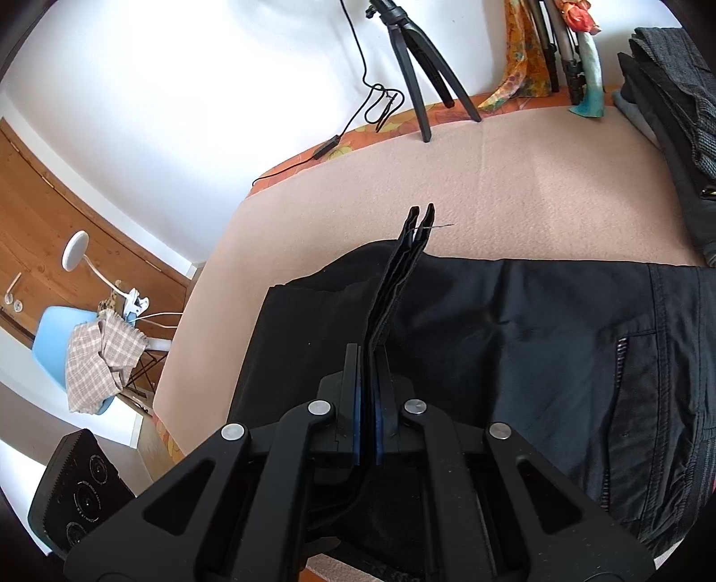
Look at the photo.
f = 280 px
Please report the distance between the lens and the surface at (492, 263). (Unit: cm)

17.3 cm.

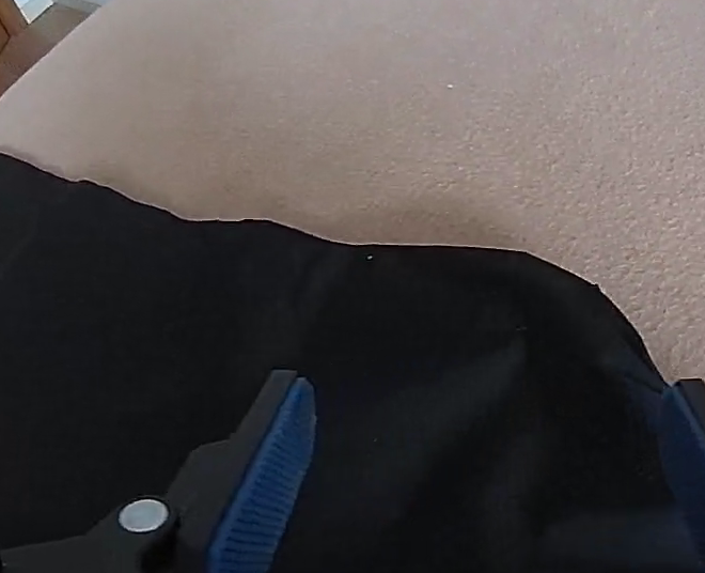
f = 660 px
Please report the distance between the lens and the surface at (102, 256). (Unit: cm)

28.6 cm.

